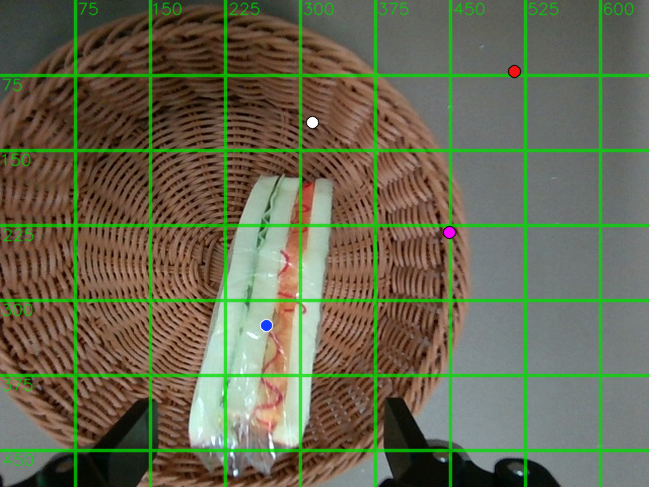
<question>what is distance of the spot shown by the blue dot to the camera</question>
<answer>20.6 cm.</answer>
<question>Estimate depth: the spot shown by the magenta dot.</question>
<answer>23.0 cm.</answer>
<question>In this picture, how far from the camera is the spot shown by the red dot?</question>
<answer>26.2 cm.</answer>
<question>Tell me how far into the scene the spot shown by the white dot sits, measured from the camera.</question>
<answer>24.8 cm.</answer>
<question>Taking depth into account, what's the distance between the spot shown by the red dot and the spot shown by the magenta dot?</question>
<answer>12.6 cm.</answer>
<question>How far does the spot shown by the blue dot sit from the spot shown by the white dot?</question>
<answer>12.9 cm.</answer>
